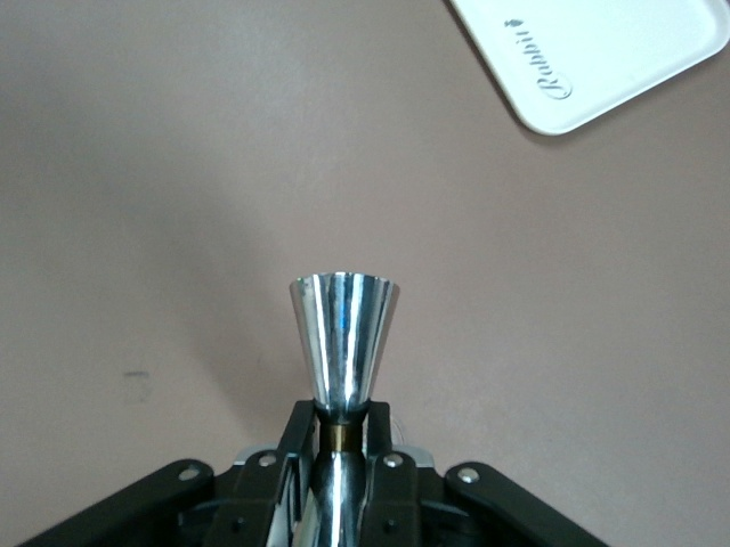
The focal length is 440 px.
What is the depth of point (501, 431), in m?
0.361
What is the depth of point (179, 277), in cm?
35.9
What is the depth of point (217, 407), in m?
0.352
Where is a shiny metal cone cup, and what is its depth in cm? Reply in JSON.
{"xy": [343, 308], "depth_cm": 13.9}
